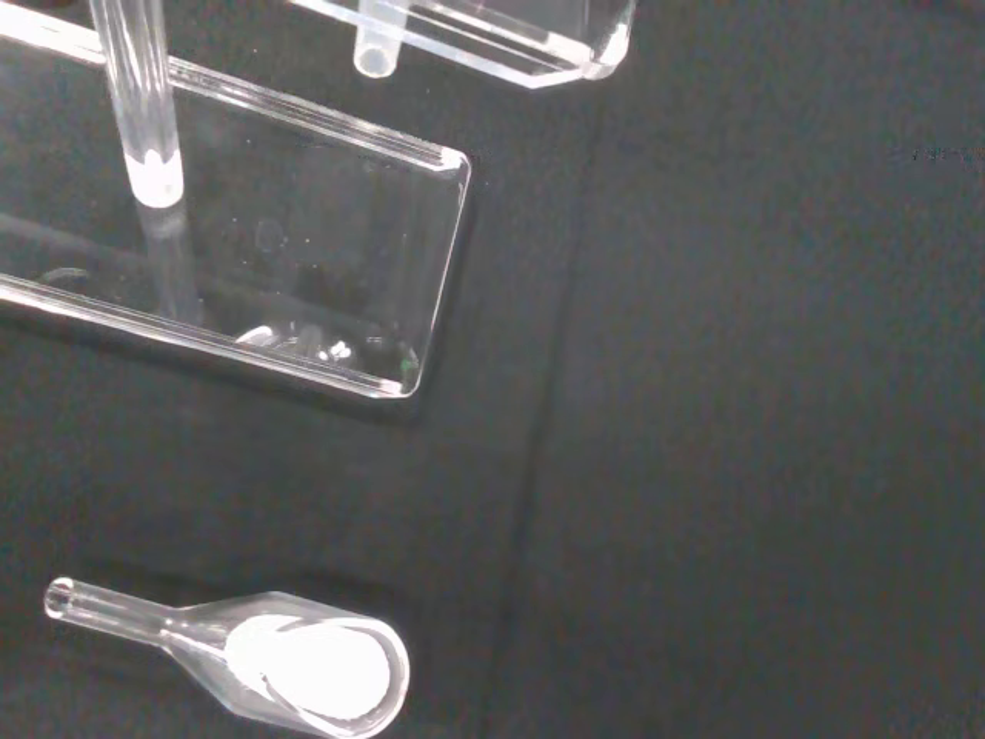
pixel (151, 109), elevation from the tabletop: 6.6 cm.
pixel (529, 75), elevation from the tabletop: 18.1 cm.
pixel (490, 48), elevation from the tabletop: 18.3 cm.
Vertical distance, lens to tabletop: 31.1 cm.
